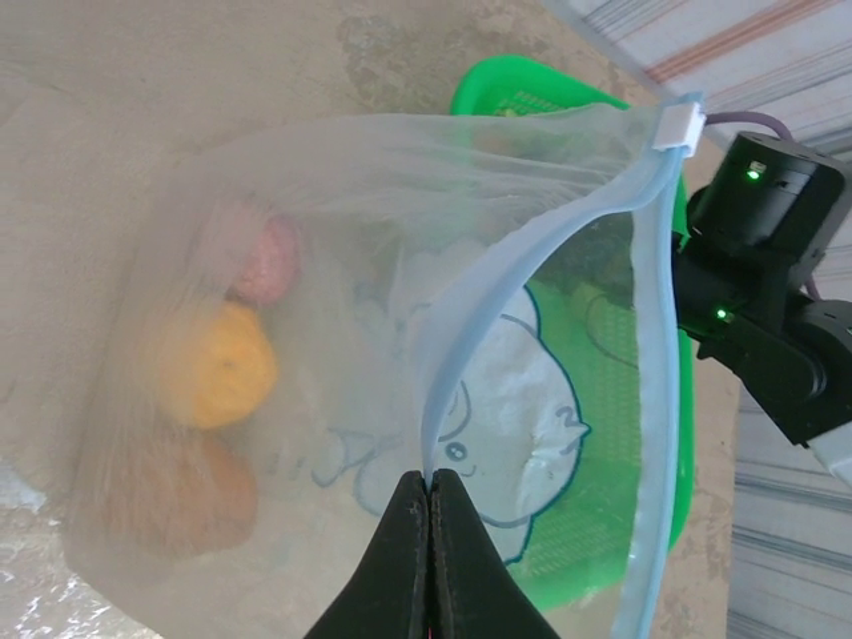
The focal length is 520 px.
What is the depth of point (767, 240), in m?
0.297
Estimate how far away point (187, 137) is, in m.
0.322
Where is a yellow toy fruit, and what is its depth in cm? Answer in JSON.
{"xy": [220, 373], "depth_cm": 31.7}
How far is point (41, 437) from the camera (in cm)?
27.3
